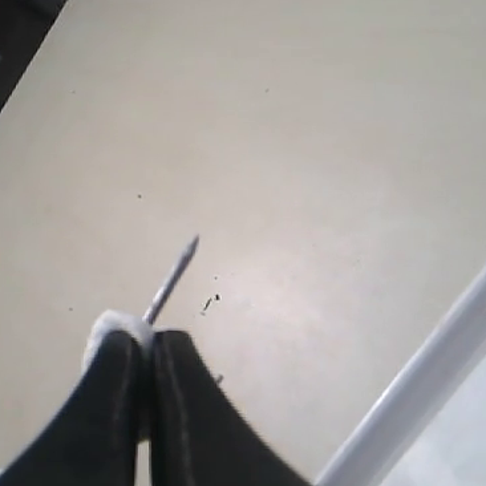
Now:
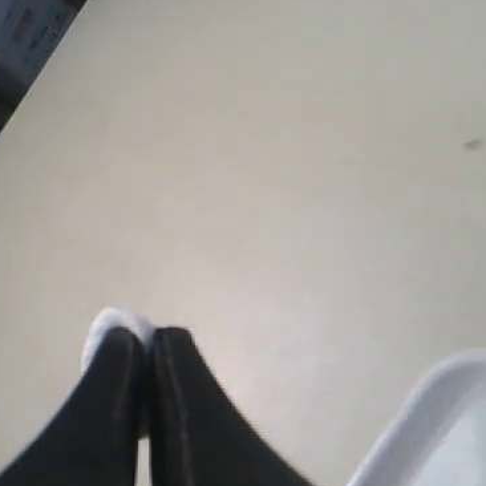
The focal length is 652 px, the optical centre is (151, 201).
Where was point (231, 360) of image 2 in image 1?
[282, 243]
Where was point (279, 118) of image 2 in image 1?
out of view
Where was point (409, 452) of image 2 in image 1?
[474, 324]
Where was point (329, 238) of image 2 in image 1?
[393, 113]
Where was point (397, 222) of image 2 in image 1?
[471, 89]
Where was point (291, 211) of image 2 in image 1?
[351, 89]
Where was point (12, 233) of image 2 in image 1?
[59, 134]
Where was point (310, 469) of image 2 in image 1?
[363, 346]
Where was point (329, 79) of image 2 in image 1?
out of view
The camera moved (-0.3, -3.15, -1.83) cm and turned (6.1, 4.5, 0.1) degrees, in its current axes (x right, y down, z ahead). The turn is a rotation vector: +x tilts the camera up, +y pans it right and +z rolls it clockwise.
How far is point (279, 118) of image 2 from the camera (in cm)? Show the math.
Match in image 1: out of view, so can't triangulate
Depth by eye ≈ 48.0 cm
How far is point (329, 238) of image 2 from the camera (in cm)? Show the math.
Match in image 1: (393, 113)
Lens distortion: small
Corrected for the turn = (393, 113) rotated by (-6.1, -4.5, -0.1) degrees = (334, 184)
Parallax in y = 184 - 238 = -54 px
Pixels from centre = 184 - 201 = -17 px
Depth = (focal length · move down - pixels from centre · move ahead) / parallax = (652 · (-3.15) - (-17) · (-1.83)) / (-54) = (-2053.8 - 31.11) / (-54) = -2084.91 / (-54) = 38.6 cm
